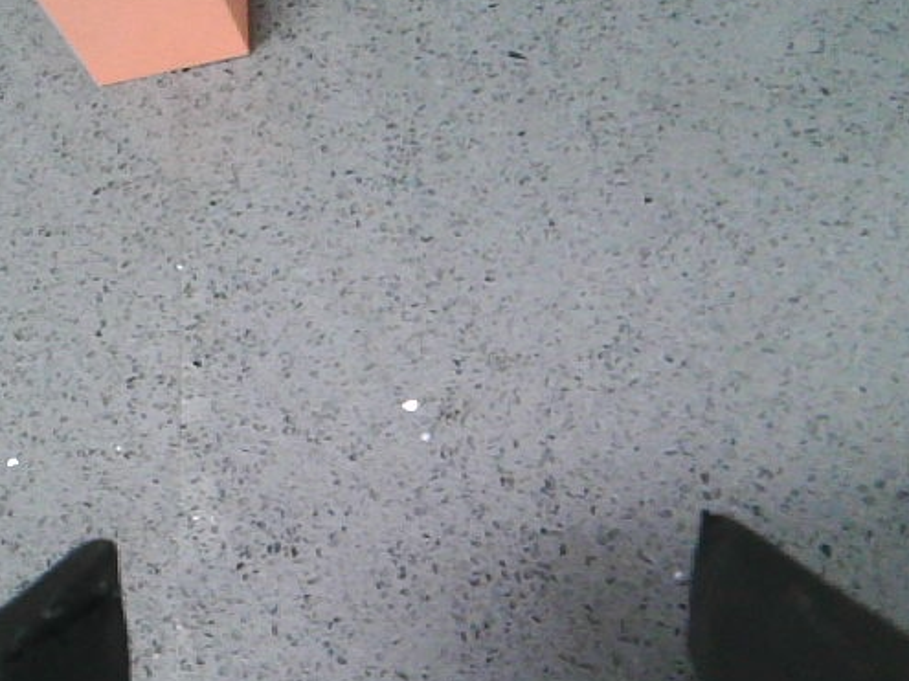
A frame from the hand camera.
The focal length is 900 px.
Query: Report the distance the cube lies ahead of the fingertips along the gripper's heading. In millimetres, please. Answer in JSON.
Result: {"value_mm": 233}
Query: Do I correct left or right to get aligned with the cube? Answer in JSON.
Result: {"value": "left"}
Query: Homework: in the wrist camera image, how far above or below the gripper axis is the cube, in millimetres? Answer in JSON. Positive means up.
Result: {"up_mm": 73}
